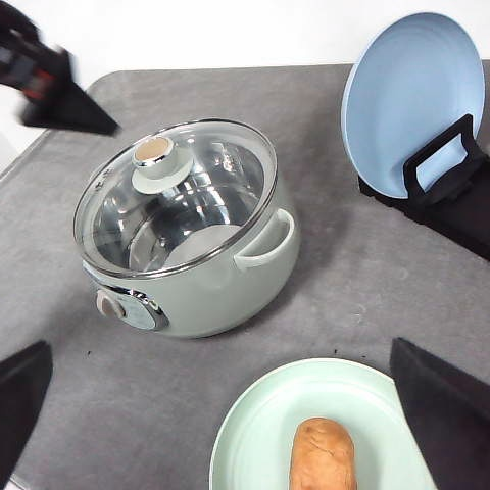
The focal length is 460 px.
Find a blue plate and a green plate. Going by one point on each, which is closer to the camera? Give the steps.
Blue plate: at (418, 79), depth ≈ 52.6 cm
Green plate: at (347, 392), depth ≈ 43.4 cm
Depths: 43.4 < 52.6
Answer: green plate
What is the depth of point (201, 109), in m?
0.86
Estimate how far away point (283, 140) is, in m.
0.72
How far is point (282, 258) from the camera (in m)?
0.46
